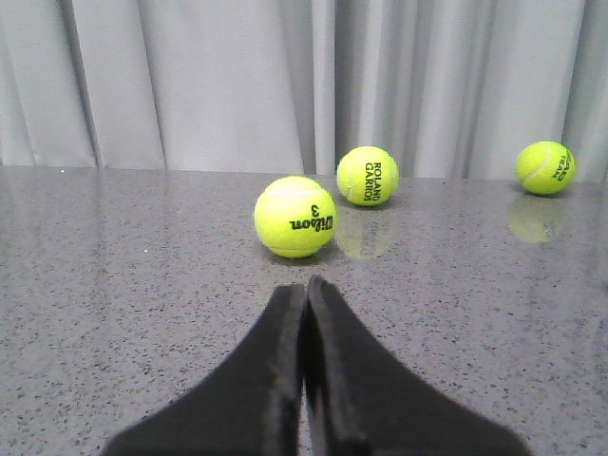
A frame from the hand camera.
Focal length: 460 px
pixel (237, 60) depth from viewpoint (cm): 62.6
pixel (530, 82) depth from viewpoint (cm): 61.5
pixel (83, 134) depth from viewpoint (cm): 66.8
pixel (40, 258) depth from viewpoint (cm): 39.4
